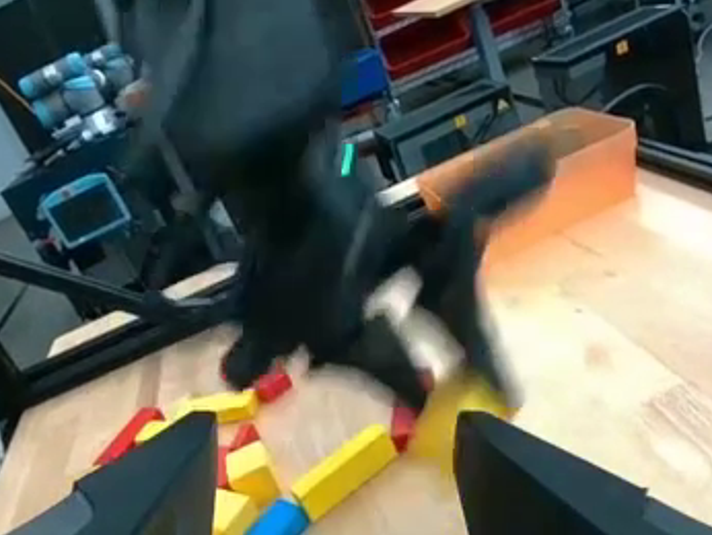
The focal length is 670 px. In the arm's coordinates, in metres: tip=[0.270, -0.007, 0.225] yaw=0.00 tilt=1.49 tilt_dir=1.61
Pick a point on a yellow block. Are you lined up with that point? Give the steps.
Yellow block: pixel (365, 453)
Where the gripper would land, going straight down: below the picture
Gap right in the picture: about -0.050 m
Gap up in the picture: about 0.272 m
Picture right, in the arm's axes = (cos(yaw), sin(yaw)) = (cos(0.00), sin(0.00)) = (1.000, 0.000)
Picture up, in the arm's axes = (-sin(yaw), cos(yaw)) = (0.000, 1.000)
Move = gap right * picture right + gap up * picture up = -0.050 * (1.000, 0.000) + 0.272 * (0.000, 1.000) = (-0.050, 0.272) m
Goal = tip + move = (0.270, -0.007) + (-0.050, 0.272) = (0.220, 0.265) m
Distance to move = sqrt((-0.050)^2 + 0.272^2) = 0.277 m
Lined up (within 0.02 m)? 0.277 >= 0.02, so no
